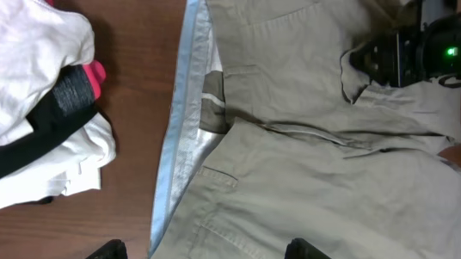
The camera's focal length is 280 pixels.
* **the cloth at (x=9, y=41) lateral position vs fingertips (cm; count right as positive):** -17.3
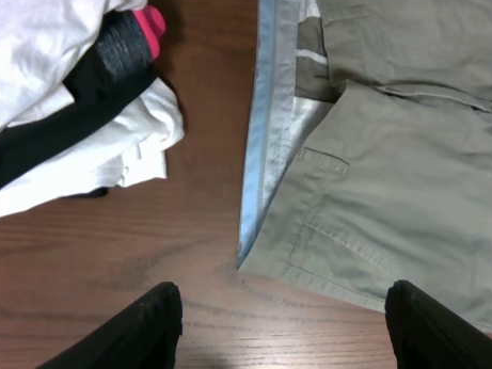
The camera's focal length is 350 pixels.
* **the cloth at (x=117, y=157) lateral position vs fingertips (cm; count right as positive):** -14.3
